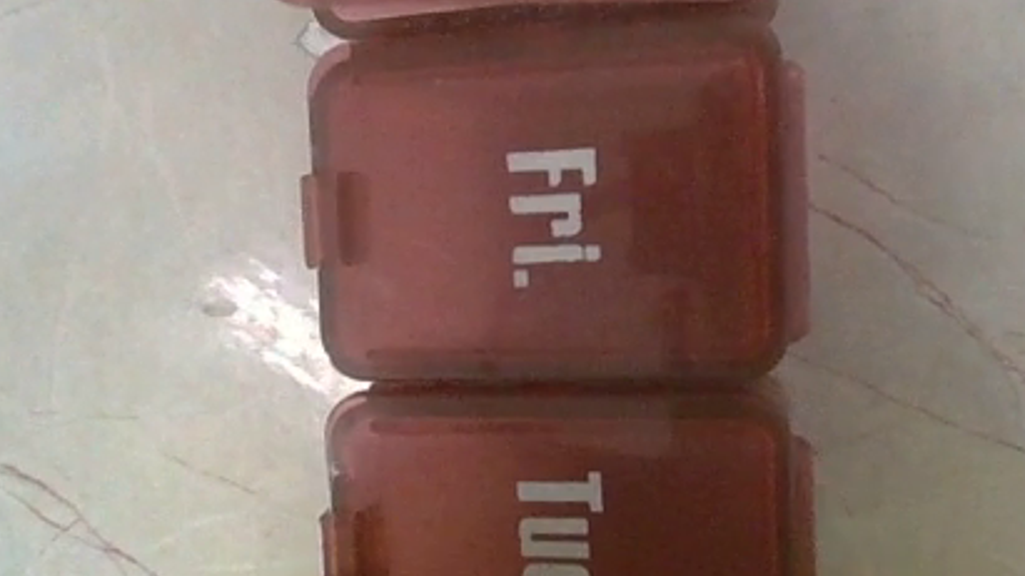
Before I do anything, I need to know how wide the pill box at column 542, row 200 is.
About 1.1 inches.

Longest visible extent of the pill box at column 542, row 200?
1.6 inches.

